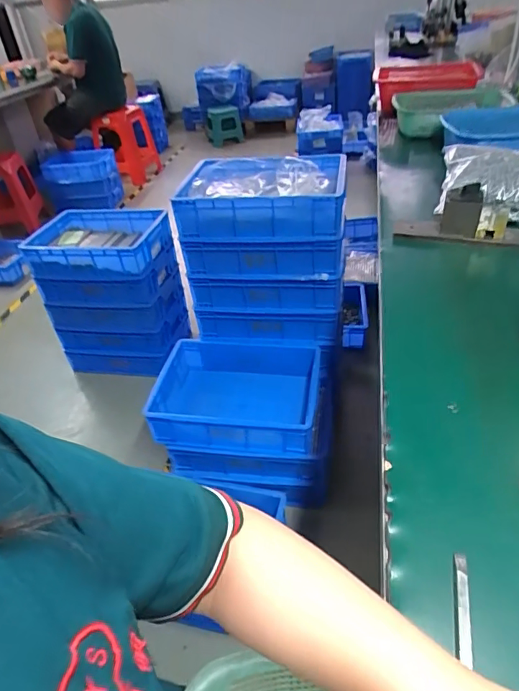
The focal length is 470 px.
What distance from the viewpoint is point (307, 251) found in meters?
1.120

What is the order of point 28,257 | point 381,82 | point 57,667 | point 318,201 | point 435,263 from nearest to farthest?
point 57,667
point 435,263
point 318,201
point 381,82
point 28,257

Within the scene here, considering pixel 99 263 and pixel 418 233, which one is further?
pixel 99 263

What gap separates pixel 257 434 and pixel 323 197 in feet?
1.831

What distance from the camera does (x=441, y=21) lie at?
2248mm

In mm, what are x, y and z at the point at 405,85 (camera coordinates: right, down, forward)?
(383, -680, 1236)

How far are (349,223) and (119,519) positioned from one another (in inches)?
90.26

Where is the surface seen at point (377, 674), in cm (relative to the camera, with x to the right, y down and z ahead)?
(6.2, 17.4, 24.9)

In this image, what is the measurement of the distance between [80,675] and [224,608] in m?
0.130

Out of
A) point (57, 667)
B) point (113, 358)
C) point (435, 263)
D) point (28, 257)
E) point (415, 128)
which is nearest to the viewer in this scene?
point (57, 667)

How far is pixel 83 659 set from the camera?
191 mm

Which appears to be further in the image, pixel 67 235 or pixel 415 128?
pixel 67 235

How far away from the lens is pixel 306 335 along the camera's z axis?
4.161 ft

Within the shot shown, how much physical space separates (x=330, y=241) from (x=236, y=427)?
0.487m

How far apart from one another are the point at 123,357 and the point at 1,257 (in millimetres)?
1146

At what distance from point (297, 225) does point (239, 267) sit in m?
0.190

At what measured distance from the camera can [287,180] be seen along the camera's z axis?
113.5 centimetres

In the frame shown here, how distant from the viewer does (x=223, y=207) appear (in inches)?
43.59

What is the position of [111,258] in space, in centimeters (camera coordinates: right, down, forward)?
(-44.2, -26.1, 141.1)

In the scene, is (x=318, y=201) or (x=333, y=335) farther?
(x=333, y=335)

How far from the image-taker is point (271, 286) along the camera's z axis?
1.205m

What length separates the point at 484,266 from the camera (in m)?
0.719

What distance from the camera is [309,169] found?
1.178 meters
